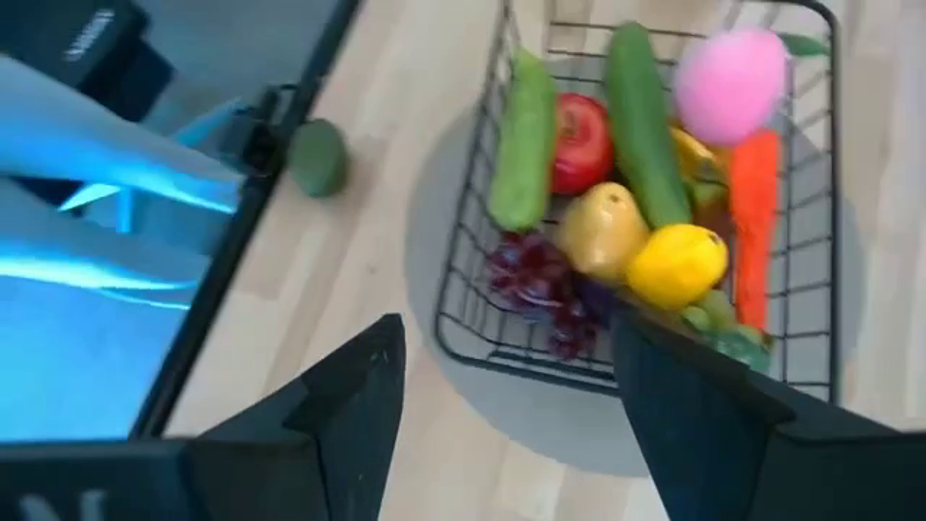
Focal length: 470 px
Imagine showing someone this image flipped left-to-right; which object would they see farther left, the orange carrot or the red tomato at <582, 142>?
The orange carrot

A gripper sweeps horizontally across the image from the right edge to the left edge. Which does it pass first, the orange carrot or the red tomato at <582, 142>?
The orange carrot

